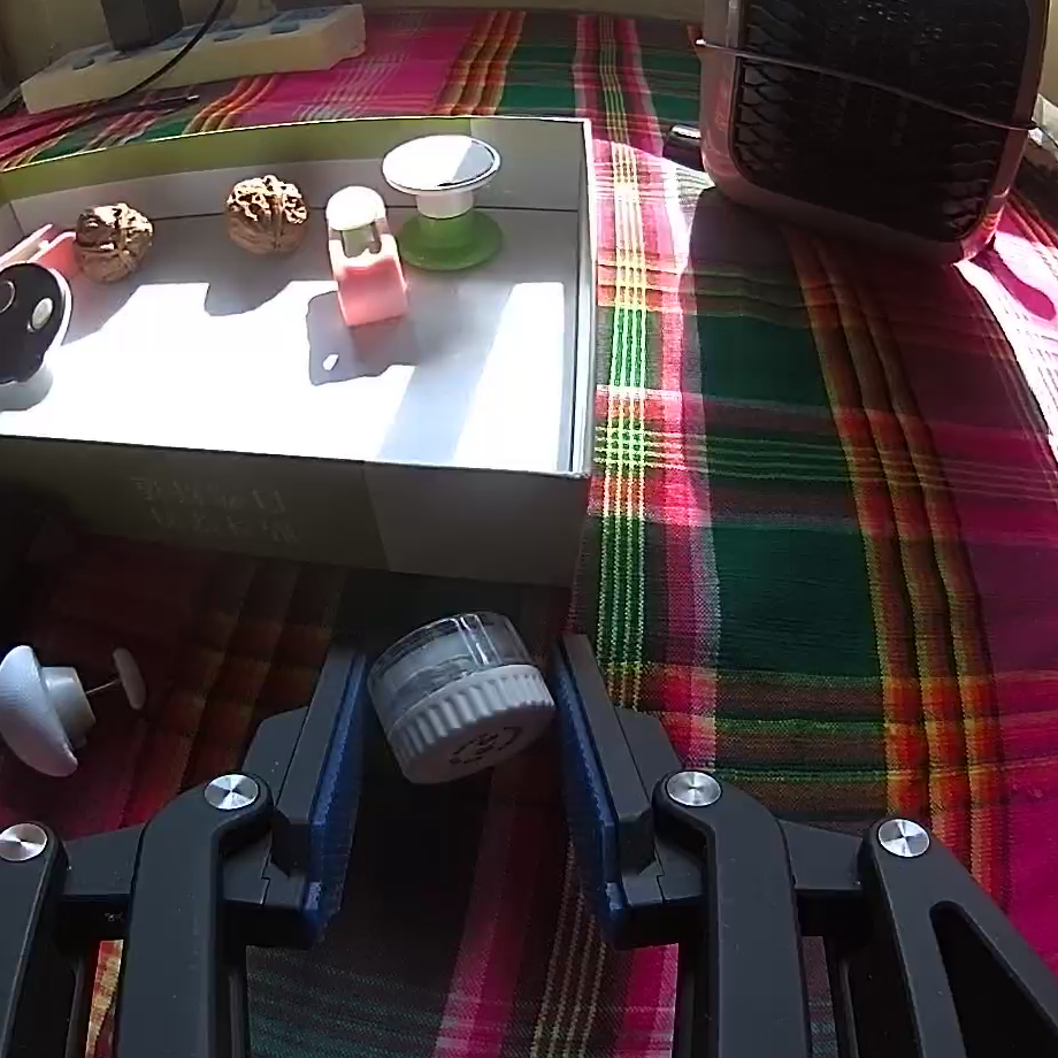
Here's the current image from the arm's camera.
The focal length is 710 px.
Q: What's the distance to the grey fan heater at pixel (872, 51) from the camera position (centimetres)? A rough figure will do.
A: About 16 cm from the camera.
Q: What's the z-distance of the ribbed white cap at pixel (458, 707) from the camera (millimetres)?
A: Roughly 99 mm from the viewpoint.
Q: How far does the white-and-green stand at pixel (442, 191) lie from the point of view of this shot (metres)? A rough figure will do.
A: Its depth is about 0.18 m.
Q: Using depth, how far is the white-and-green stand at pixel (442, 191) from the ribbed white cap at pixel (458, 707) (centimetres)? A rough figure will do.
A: 14 cm or so.
